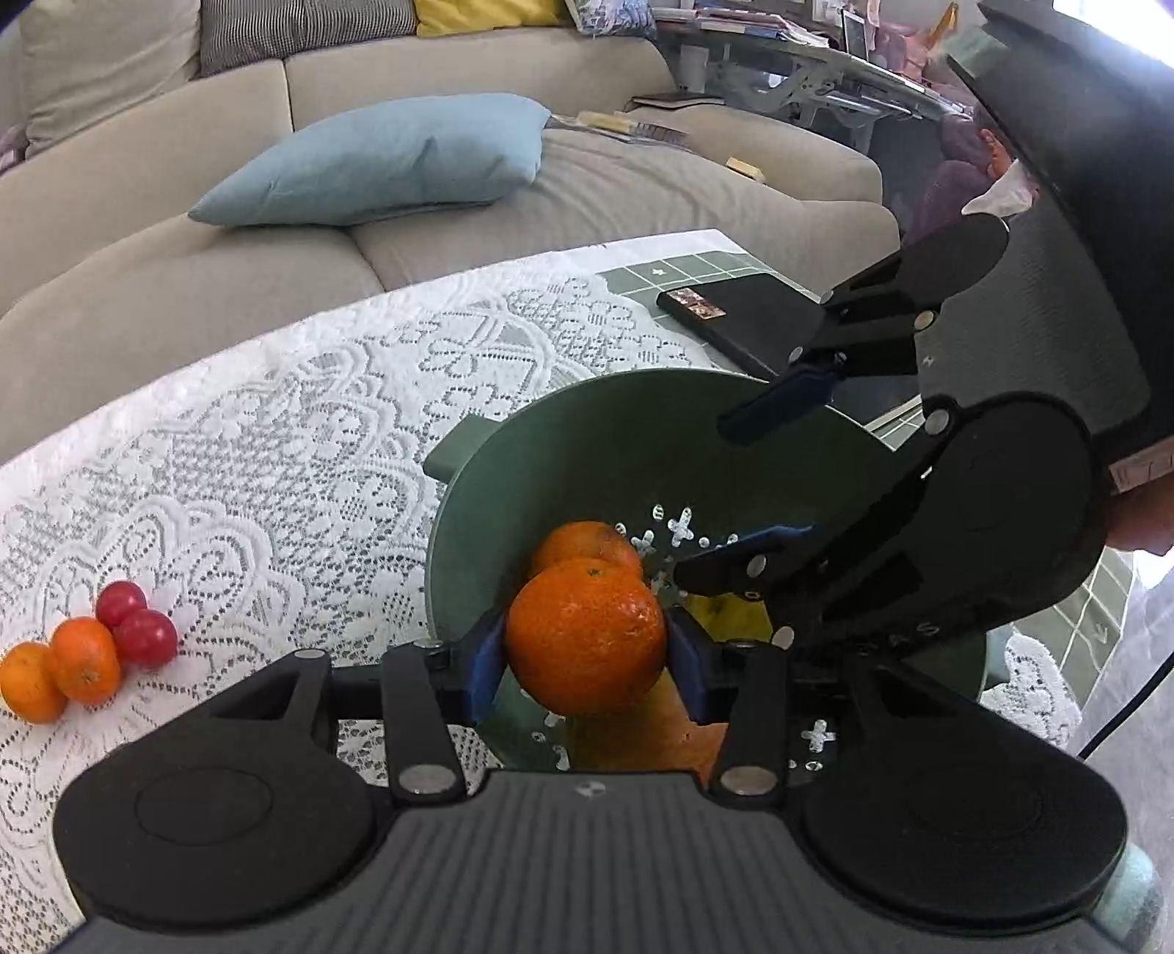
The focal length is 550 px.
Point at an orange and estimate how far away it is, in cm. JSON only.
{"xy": [585, 627], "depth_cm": 12.7}
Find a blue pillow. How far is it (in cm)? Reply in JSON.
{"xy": [397, 157], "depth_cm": 51.5}
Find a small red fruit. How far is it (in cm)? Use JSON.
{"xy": [148, 641], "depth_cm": 18.7}
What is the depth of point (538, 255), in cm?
51.2
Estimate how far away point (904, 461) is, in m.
0.114
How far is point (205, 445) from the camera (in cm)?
30.3
